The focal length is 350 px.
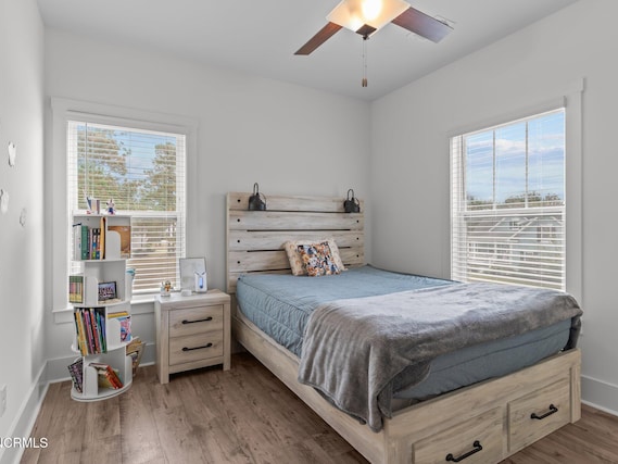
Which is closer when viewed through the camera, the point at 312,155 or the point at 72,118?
the point at 72,118

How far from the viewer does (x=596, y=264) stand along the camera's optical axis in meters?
2.45

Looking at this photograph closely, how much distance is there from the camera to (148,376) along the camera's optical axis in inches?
111

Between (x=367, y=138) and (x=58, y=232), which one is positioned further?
(x=367, y=138)

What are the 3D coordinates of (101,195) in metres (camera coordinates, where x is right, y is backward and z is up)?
(-1.74, -2.91, 0.31)

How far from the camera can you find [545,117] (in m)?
2.74

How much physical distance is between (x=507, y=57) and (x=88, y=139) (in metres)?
3.49

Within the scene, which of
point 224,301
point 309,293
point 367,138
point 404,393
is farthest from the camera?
point 367,138

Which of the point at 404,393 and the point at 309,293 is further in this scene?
the point at 309,293

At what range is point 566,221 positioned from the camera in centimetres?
260

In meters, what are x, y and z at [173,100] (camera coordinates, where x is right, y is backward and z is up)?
(-1.24, -3.20, 1.20)

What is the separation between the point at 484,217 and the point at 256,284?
2.09m

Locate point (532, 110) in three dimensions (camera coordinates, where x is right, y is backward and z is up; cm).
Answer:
(170, -276, 93)

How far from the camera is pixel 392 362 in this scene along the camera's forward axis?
1.42 meters

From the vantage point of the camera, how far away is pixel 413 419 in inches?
59.0

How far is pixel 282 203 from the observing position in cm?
364

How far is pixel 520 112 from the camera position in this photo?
2.84 meters

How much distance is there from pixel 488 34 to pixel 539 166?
113 centimetres

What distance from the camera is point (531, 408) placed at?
6.44ft

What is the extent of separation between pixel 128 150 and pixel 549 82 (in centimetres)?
338

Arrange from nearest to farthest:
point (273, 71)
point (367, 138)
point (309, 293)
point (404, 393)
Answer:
point (404, 393) → point (309, 293) → point (273, 71) → point (367, 138)

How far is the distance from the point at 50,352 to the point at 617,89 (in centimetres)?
442

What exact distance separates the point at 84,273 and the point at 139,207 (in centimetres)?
77
